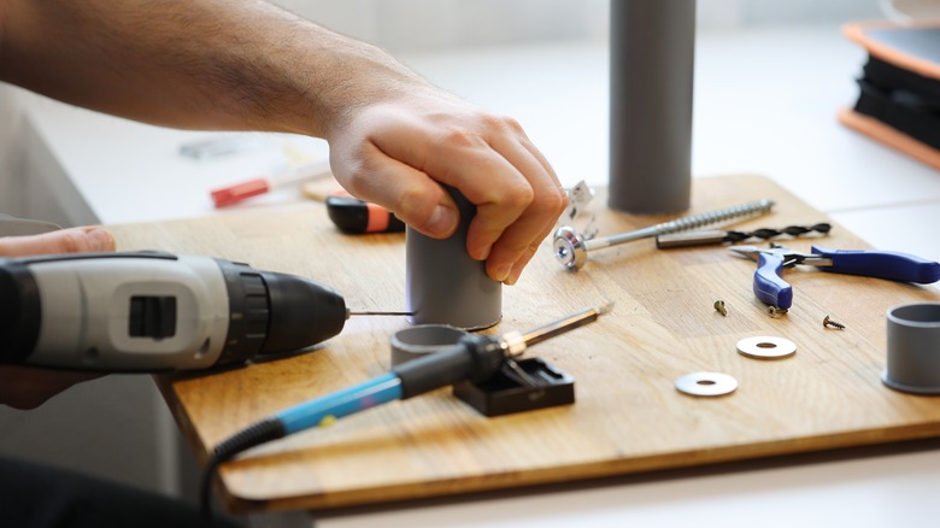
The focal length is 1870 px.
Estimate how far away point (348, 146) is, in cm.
100.6
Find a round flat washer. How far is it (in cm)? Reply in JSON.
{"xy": [706, 383], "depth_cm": 90.6}
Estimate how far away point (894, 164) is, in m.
1.358
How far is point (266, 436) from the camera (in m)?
0.828
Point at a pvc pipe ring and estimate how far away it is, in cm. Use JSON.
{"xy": [423, 341], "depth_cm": 92.4}
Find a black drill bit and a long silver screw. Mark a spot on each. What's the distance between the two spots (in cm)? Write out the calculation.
Black drill bit: at (734, 235), depth ≈ 112.3 cm
Long silver screw: at (580, 246), depth ≈ 107.5 cm
Difference across the image ≈ 9.6 cm
Depth difference = 112.3 − 107.5 = 4.8 cm
Straight-line distance = √(difference across the image² + depth difference²) = √(9.6² + 4.8²) = 10.7 cm
